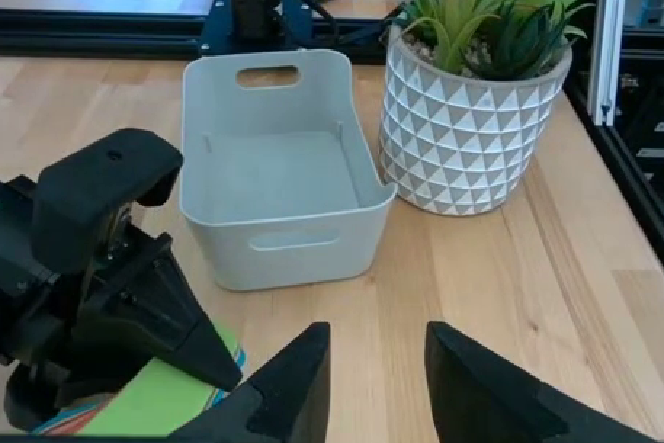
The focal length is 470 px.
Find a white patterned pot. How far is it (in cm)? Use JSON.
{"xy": [462, 124], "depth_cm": 32.7}
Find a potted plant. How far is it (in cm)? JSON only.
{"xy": [478, 57], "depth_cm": 31.5}
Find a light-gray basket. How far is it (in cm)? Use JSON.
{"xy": [285, 193], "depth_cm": 40.7}
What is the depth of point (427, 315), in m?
0.339
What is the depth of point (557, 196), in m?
0.423
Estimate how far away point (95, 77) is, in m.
0.513
